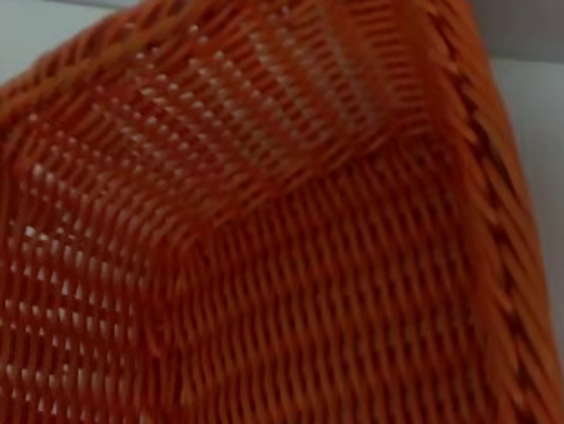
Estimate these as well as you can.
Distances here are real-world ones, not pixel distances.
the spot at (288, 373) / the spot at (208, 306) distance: 5.5 centimeters
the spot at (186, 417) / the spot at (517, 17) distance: 19.4 centimeters
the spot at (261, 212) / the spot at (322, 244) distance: 3.8 centimeters
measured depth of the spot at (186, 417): 42.6 centimeters
